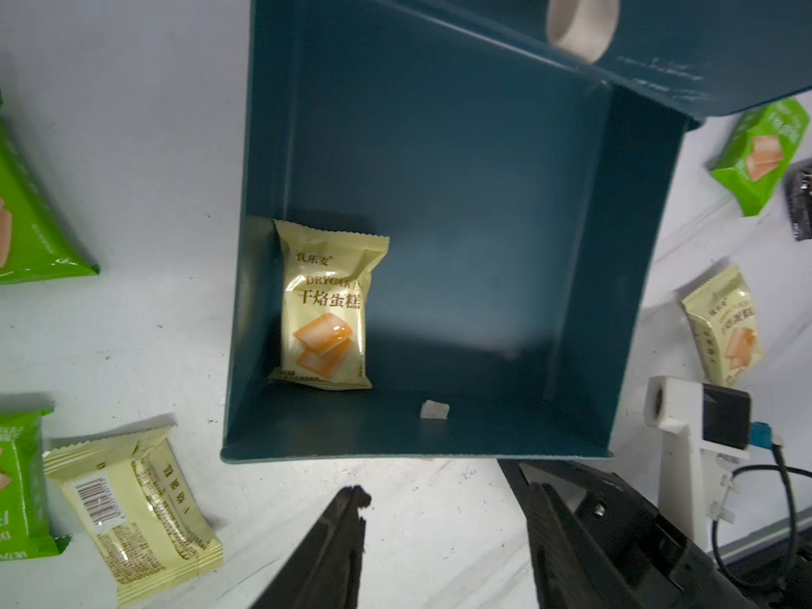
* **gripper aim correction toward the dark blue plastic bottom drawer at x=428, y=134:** 0.1 in to the left, 3.2 in up
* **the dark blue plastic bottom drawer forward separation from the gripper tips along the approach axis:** 5.6 in
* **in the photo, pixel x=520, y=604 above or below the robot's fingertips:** below
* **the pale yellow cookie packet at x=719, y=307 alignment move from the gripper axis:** 8.3 in to the right, 1.1 in down
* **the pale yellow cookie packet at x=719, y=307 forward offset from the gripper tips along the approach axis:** 6.3 in
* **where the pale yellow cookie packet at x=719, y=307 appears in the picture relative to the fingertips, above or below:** above
